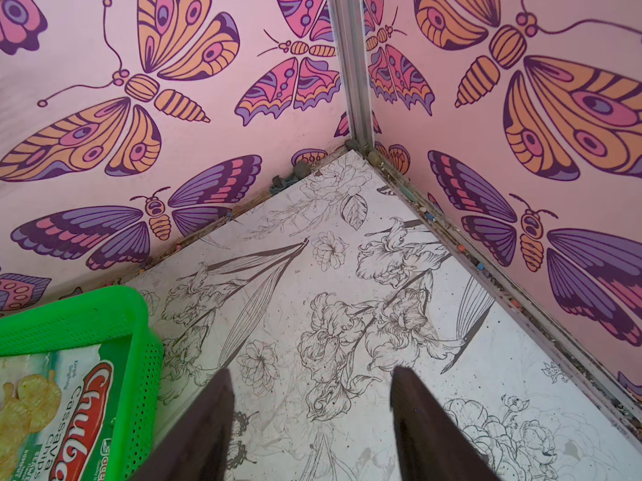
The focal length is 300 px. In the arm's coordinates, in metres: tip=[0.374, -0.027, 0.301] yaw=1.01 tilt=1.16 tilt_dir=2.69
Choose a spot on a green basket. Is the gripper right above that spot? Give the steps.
Green basket: pixel (106, 314)
Going straight down, the gripper lands at: (383, 448)
Error right in the picture ≈ -0.340 m
Error up in the picture ≈ 0.134 m
Picture right, in the arm's axes = (cos(yaw), sin(yaw)) = (cos(1.01), sin(1.01)) = (0.532, 0.847)
Picture up, in the arm's axes = (-sin(yaw), cos(yaw)) = (-0.847, 0.532)
Move = error right · picture right + error up · picture up = -0.340 · (0.532, 0.847) + 0.134 · (-0.847, 0.532) = (-0.294, -0.217) m
New position = tip + move = (0.374, -0.027) + (-0.294, -0.217) = (0.080, -0.244) m
Distance to move = √((-0.294)² + (-0.217)²) = 0.365 m
Lined up (within 0.02 m)? 0.365 ≥ 0.02, so no
